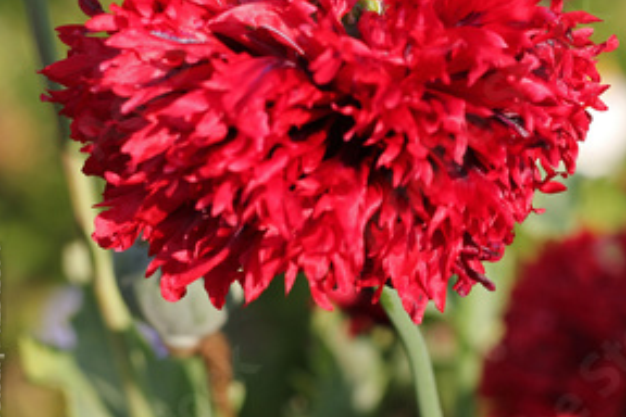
[request] How far back from the lens is the red petal cluster @ x=333, y=70 (cm)? Tell me briefly.
[reply] Roughly 33.7 centimeters from the viewpoint.
[request] Depth of the green flower stem @ x=422, y=389 from the viewer (cm)? Tell me briefly.
[reply] 38.6 centimeters or so.
